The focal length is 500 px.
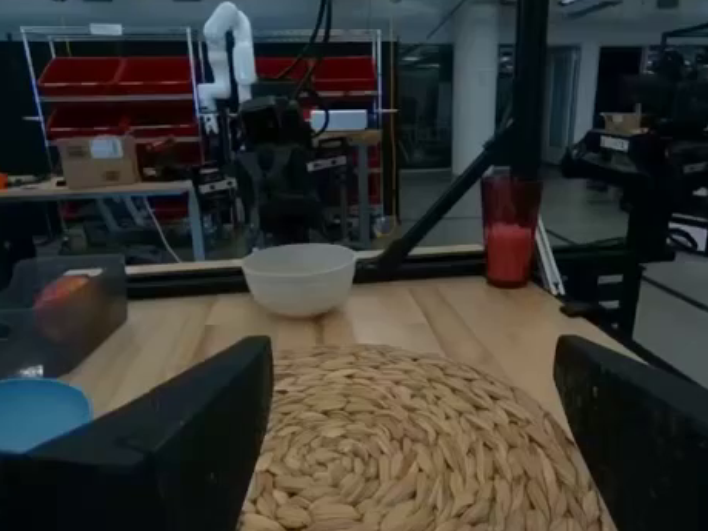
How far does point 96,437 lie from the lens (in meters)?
0.062

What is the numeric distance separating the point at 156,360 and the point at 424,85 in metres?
5.556

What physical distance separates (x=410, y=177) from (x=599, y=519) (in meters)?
5.637

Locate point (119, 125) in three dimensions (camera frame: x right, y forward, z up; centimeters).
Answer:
(-210.0, 457.7, 125.4)

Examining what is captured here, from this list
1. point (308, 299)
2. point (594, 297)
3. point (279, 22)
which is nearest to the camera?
point (308, 299)

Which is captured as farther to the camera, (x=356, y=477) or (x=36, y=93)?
(x=36, y=93)

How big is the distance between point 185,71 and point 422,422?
16.067 ft

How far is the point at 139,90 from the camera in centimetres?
455.5

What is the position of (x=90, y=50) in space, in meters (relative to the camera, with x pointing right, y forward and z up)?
(-2.441, 4.742, 1.995)

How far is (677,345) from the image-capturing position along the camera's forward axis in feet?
7.896

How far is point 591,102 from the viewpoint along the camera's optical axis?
519.9cm

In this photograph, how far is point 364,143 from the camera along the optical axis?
268.6 cm

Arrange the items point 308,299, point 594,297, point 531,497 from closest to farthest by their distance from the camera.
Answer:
1. point 531,497
2. point 308,299
3. point 594,297

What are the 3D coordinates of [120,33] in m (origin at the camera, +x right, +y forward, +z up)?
(-2.147, 4.714, 2.144)

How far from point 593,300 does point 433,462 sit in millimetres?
605

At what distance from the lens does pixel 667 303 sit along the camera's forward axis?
9.605ft

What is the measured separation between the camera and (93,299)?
0.586 metres

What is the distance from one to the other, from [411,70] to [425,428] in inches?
223.80

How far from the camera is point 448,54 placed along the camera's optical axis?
18.243 feet

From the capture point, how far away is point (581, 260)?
820 millimetres

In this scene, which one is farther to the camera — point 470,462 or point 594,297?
point 594,297

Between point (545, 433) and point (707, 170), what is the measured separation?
23.69 inches

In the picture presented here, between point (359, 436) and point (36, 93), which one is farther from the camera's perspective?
point (36, 93)
